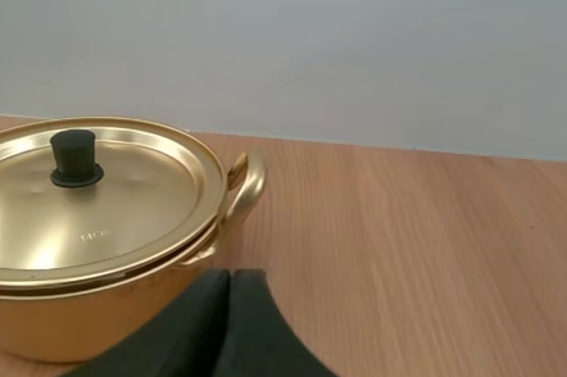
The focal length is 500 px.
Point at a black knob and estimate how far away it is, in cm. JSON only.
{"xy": [75, 157], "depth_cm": 26.9}
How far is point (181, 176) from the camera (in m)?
0.299
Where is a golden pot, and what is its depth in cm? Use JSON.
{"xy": [75, 242], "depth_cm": 23.5}
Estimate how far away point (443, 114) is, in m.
0.491
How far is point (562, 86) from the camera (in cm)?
47.2
